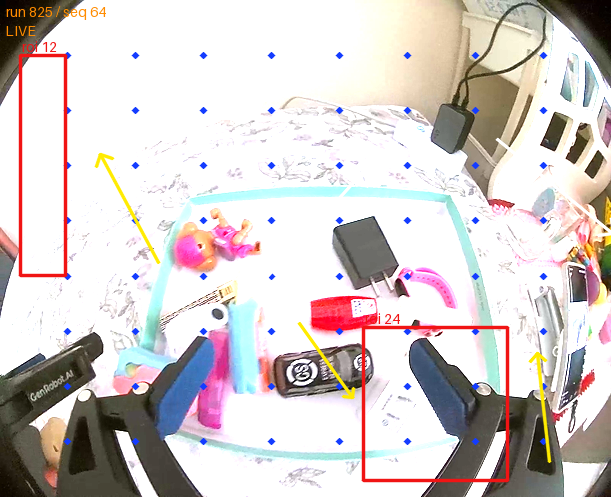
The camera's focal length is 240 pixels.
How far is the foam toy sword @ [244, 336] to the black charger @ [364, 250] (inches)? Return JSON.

{"estimate_in": 4.5}

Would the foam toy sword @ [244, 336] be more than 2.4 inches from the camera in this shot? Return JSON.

{"estimate": true}

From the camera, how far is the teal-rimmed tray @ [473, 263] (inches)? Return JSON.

{"estimate_in": 7.1}

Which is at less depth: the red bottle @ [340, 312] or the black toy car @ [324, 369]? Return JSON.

{"estimate": "black toy car"}

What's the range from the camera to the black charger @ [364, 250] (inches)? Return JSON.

{"estimate_in": 7.4}

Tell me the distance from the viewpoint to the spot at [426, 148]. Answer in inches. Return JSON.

{"estimate_in": 10.9}

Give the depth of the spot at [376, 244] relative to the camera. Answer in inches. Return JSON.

{"estimate_in": 7.4}

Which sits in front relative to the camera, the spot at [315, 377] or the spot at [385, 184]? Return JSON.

{"estimate": "spot at [315, 377]"}

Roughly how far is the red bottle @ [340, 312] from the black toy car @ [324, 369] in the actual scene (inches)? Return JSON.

{"estimate_in": 1.8}

